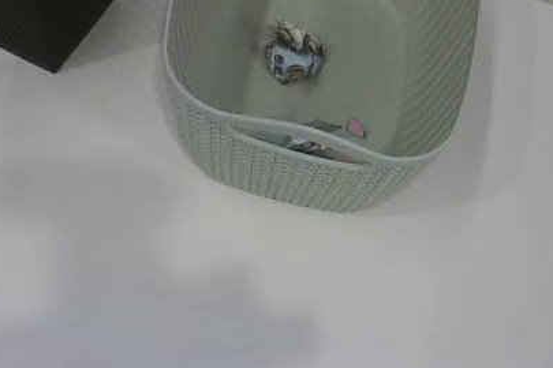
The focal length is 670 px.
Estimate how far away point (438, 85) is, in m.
0.39
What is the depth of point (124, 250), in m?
0.37
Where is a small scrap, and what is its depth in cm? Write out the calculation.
Location: (295, 52)
Opposite edges: (267, 45), (321, 67)
Apparent size = √((321 − 267)² + (67 − 45)²) = 58 px
Actual size ≈ 3.7 cm
Depth = focal length × actual size / apparent size = 670 × 3.7 / 58 = 42.7 cm
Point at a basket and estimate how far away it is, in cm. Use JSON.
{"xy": [395, 27], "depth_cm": 46.2}
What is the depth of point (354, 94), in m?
0.43
